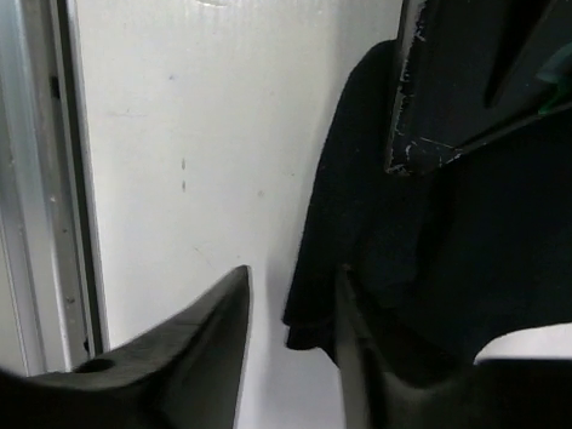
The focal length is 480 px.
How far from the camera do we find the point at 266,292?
18.1cm

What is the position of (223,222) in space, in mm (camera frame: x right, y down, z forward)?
(-22, 3, 174)

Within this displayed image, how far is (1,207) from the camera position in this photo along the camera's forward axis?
178 mm

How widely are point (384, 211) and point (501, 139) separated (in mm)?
44

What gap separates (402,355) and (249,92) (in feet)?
0.352

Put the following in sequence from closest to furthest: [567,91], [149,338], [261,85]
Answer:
1. [149,338]
2. [567,91]
3. [261,85]

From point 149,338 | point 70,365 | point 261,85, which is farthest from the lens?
point 70,365

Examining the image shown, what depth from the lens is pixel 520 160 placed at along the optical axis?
0.152 m

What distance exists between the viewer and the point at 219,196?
17.1 centimetres

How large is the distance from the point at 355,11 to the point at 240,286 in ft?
0.300

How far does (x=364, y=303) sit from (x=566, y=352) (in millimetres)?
119

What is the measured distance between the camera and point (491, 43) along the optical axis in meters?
0.103

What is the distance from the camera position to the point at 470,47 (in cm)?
10.4

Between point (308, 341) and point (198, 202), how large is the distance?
0.067 m

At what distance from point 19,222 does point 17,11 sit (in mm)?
73

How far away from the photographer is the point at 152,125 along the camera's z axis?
16.5cm

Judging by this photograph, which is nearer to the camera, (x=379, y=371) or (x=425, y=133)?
(x=379, y=371)

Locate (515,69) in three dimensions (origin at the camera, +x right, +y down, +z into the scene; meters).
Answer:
(0.053, -0.034, 0.108)

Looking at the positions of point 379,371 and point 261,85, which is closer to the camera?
point 379,371

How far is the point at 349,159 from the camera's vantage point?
0.151m

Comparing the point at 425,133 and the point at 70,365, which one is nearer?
the point at 425,133

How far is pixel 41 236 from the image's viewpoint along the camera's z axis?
181 mm

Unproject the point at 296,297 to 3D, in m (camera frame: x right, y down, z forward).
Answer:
(0.004, 0.030, 0.172)
